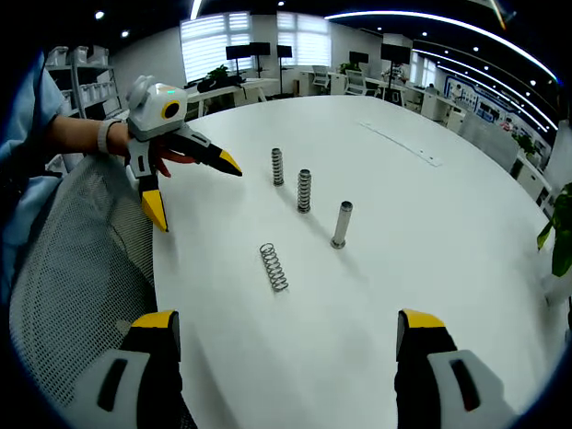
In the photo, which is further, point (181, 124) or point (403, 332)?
point (181, 124)

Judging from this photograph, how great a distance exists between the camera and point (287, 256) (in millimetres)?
211

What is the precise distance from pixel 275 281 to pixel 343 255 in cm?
8.0

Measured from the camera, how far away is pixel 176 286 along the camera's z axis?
0.602 ft

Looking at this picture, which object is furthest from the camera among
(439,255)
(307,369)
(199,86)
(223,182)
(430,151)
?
(199,86)

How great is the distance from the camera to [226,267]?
0.665 ft

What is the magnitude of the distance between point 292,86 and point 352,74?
187.9 cm

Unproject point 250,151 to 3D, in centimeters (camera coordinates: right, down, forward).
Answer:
(-7.8, -13.7, 40.1)

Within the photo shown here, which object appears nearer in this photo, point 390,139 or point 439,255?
point 439,255

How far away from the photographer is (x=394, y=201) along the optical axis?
0.271 m

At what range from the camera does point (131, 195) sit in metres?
0.284

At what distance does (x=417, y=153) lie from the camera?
1.319ft

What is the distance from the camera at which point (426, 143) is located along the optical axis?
465 millimetres

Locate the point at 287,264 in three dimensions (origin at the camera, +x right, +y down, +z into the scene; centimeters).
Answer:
(0.2, 5.4, 20.3)

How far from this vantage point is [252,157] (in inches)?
14.91

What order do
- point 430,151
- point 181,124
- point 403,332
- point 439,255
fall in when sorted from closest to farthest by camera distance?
point 403,332, point 439,255, point 181,124, point 430,151

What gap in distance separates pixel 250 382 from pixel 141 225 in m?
0.296

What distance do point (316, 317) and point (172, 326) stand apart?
0.126 metres

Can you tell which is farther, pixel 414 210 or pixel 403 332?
pixel 414 210

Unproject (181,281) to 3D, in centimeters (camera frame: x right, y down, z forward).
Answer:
(-11.8, 7.4, 18.9)

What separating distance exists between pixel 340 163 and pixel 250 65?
182.21 inches

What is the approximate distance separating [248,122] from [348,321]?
58.9cm

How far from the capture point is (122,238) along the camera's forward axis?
0.230 metres
